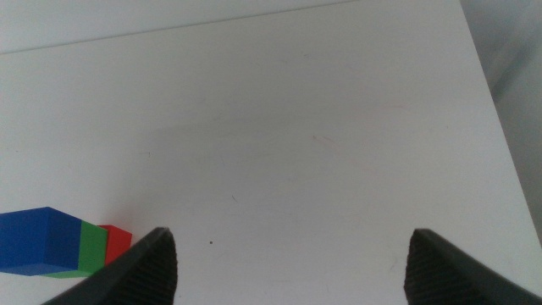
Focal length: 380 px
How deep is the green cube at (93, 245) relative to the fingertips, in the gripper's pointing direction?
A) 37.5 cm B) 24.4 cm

B

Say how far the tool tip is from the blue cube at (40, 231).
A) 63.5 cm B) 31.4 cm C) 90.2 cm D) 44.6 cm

B

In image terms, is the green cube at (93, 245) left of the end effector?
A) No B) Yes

B

